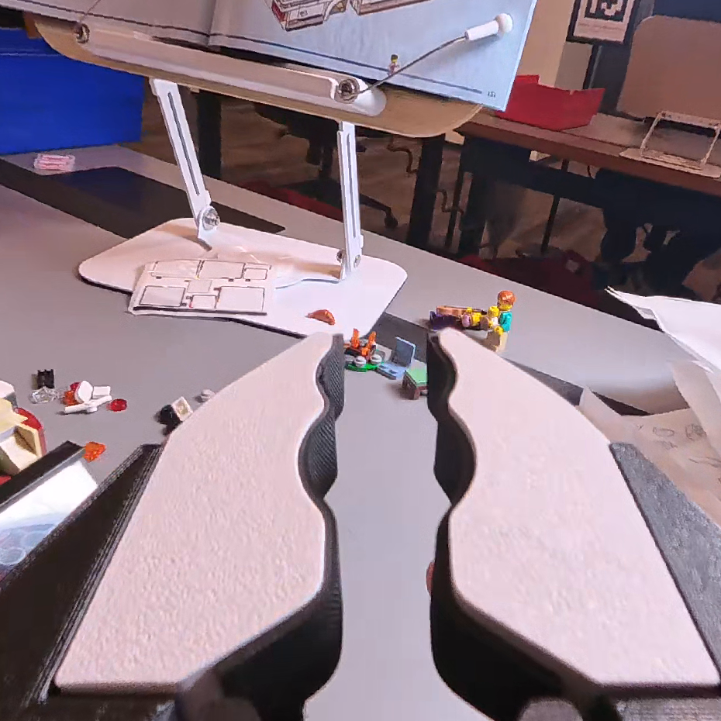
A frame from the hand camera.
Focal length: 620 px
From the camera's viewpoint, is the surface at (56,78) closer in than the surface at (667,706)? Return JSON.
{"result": false}
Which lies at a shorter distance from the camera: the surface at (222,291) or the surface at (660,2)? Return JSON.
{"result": "surface at (222,291)"}
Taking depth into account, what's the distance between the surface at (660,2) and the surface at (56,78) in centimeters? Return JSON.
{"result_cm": 129.4}
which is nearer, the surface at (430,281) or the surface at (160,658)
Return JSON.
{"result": "surface at (160,658)"}
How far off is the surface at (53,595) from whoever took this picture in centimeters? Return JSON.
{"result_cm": 7.3}
